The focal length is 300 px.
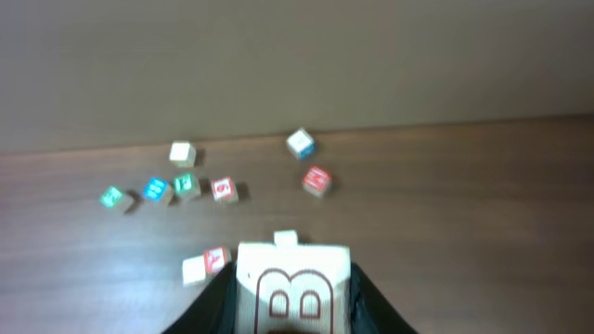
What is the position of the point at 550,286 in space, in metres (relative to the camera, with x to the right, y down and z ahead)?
(0.334, 0.156, 0.388)

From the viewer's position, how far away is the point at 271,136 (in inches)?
20.37

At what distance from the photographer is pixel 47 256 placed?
46.5 cm

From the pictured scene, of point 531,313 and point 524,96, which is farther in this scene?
point 524,96

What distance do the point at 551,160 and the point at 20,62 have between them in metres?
0.741

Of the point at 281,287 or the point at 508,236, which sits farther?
the point at 508,236

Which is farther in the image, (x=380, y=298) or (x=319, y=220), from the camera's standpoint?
(x=319, y=220)

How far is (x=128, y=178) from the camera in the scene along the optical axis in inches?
20.05

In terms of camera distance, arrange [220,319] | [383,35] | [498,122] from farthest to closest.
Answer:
[498,122] → [383,35] → [220,319]

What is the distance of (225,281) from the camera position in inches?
3.03

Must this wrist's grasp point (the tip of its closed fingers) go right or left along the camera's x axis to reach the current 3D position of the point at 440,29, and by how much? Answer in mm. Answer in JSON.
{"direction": "right", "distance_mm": 160}

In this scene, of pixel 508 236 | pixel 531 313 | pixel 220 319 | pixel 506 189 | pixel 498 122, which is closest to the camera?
pixel 220 319

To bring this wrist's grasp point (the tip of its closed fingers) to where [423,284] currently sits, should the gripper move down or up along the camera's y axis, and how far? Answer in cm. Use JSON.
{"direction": "down", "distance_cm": 12.4}

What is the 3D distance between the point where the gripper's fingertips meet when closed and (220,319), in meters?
0.032

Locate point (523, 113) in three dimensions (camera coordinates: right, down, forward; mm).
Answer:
(367, -84, 476)

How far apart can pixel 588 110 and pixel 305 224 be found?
482 millimetres

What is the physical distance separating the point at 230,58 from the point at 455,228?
1.256ft

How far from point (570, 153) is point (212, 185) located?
56.1 cm

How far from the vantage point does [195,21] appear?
1.032 ft

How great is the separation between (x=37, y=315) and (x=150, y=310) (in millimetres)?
169

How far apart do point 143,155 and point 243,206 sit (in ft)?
0.690

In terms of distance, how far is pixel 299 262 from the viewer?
0.273 ft

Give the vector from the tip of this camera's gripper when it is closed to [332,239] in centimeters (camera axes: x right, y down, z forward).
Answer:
(5.6, 7.2, 34.2)

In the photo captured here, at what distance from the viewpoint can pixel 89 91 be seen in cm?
41.0

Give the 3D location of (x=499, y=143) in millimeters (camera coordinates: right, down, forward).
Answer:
(328, -37, 476)

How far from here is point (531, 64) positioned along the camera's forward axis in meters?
0.378

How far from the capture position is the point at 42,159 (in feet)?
1.778
